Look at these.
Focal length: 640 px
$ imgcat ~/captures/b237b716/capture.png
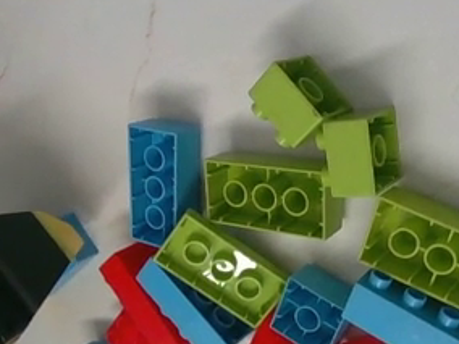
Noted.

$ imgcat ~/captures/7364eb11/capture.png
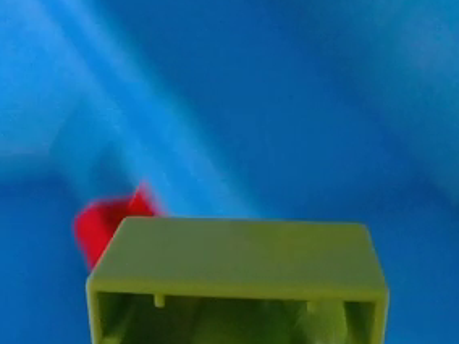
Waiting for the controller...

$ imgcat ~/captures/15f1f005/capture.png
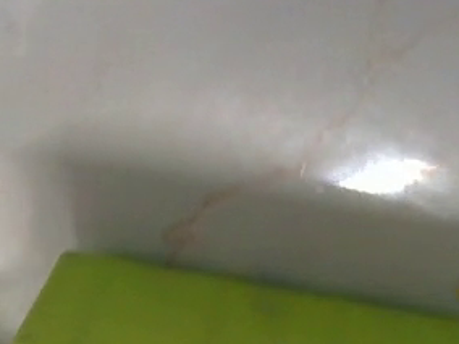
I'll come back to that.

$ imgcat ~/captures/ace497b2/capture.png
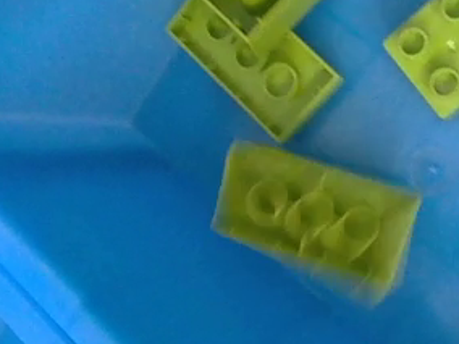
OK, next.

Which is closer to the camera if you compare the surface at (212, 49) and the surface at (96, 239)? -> The surface at (96, 239).
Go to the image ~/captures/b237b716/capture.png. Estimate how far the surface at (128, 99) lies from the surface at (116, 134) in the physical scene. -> 2.3 cm.
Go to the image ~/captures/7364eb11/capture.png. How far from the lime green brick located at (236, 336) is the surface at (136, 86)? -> 10.4 cm.
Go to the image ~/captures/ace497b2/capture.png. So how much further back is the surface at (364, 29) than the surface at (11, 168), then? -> 4.4 cm.
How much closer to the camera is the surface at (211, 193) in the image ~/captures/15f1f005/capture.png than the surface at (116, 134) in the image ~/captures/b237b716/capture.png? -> 28.1 cm.
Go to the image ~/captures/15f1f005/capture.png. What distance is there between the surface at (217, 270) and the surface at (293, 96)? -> 3.0 cm.
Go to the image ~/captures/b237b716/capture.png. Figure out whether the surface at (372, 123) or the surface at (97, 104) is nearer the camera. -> The surface at (372, 123).
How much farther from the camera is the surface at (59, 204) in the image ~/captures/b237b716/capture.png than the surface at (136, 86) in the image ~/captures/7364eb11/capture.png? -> 24.4 cm.
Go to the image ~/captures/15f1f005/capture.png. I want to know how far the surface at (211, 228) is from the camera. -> 8.8 cm.
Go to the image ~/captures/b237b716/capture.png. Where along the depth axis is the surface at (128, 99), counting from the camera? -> 35.5 cm.
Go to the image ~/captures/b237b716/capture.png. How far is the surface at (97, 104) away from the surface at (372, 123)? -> 16.8 cm.
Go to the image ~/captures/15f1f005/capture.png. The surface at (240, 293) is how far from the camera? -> 8.6 cm.
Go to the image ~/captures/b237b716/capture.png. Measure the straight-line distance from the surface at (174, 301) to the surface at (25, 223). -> 9.3 cm.
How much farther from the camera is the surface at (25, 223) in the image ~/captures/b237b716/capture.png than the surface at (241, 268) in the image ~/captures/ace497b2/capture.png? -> 12.2 cm.
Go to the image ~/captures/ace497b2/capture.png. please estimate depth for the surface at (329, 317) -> 23.2 cm.
